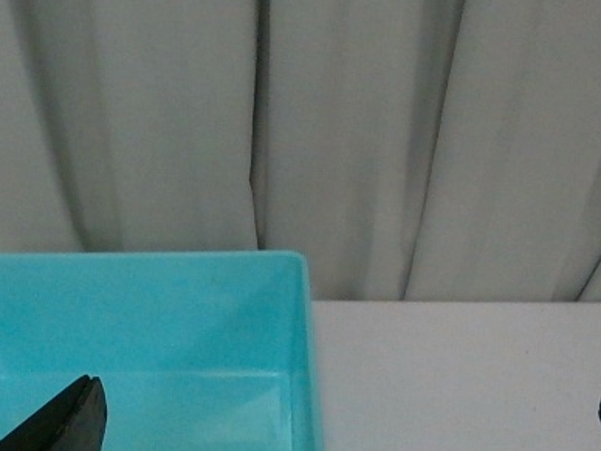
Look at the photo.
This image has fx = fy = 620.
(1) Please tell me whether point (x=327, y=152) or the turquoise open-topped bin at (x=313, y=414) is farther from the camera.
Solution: point (x=327, y=152)
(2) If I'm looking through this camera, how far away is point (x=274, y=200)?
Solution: 47.8 cm
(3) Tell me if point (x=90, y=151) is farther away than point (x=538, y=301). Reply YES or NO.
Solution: NO
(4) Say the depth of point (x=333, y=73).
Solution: 42.1 cm
